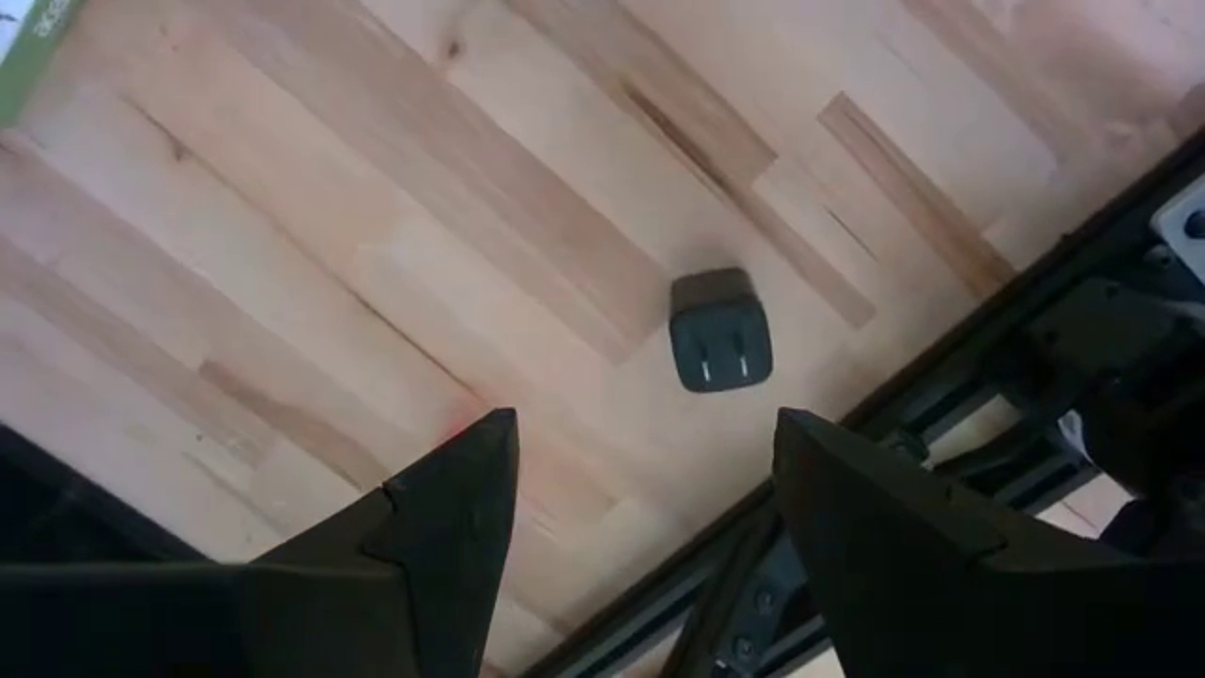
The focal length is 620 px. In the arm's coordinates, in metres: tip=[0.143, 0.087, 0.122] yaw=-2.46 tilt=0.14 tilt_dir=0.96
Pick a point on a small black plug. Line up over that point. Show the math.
Small black plug: pixel (722, 338)
Going straight down, the gripper lands at: (676, 248)
Offset right in the image ≈ 0.017 m
Offset up in the image ≈ -0.019 m
Image right, in the arm's axes = (cos(yaw), sin(yaw)) = (cos(-2.46), sin(-2.46)) = (-0.777, -0.630)
Image up, in the arm's axes = (-sin(yaw), cos(yaw)) = (0.630, -0.777)
Move = offset right · image right + offset up · image up = 0.017 · (-0.777, -0.630) + (-0.019) · (0.630, -0.777) = (-0.025, 0.004) m
Goal = tip + move = (0.143, 0.087) + (-0.025, 0.004) = (0.118, 0.091) m
Length of the move = √((-0.025)² + 0.004²) = 0.025 m
Lined up to begin with (within 0.02 m)? 0.025 ≥ 0.02, so no
